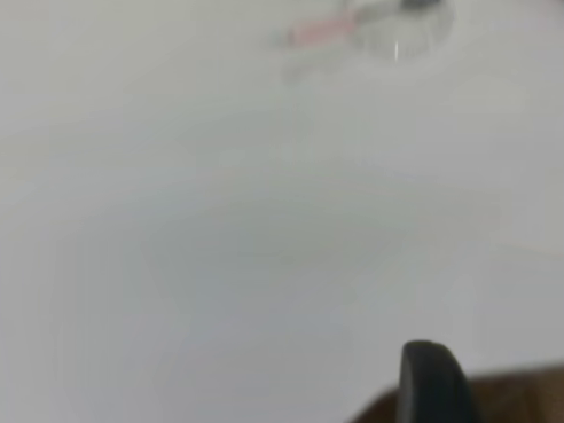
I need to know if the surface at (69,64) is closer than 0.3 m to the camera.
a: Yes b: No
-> b
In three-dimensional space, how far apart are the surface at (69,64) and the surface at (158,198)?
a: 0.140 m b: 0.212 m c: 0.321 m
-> a
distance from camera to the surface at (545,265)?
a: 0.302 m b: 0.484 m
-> b
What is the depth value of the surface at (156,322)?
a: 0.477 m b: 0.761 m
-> a
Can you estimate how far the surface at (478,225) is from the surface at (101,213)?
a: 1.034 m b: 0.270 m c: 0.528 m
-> b
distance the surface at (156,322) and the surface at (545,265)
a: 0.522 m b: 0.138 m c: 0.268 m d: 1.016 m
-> c
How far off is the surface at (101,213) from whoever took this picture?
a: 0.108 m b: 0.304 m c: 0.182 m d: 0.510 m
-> d
